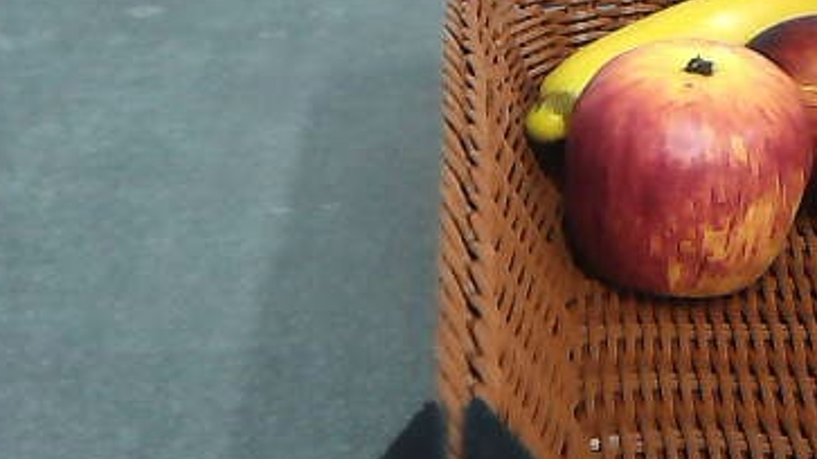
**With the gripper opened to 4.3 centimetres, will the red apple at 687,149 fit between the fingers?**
No.

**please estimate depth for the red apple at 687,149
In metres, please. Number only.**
0.271

